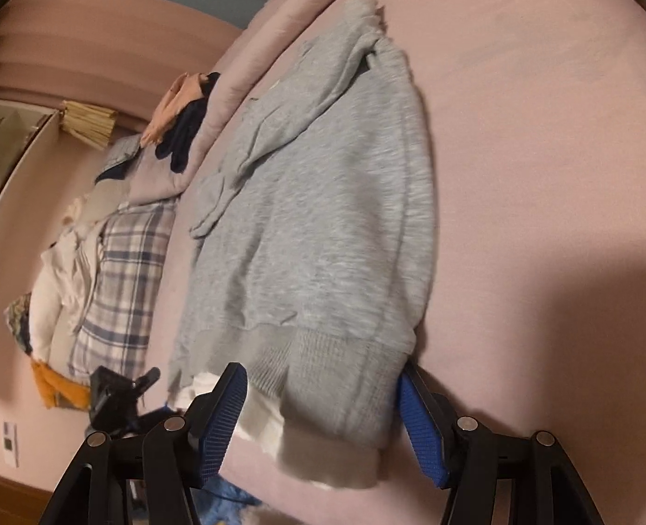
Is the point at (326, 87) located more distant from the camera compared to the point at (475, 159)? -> Yes
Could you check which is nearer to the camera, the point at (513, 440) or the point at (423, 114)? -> point at (513, 440)
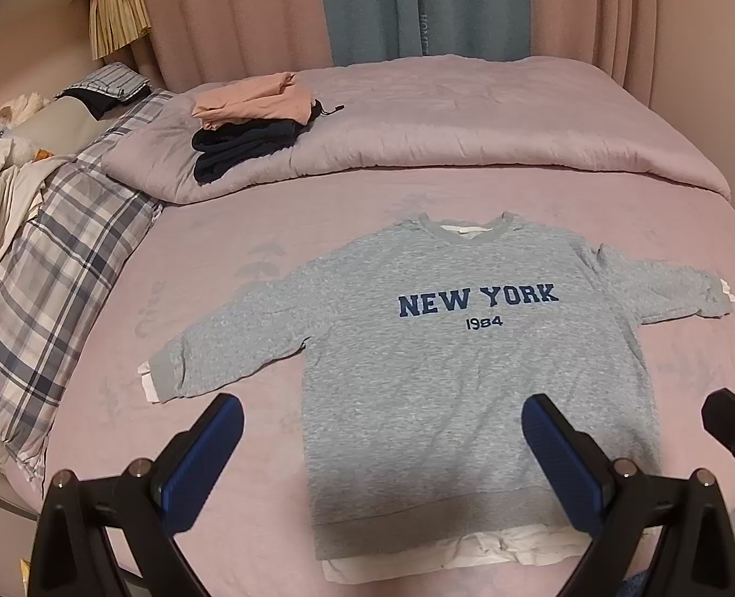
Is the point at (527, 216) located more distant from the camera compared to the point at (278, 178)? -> No
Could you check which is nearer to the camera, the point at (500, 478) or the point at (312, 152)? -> point at (500, 478)
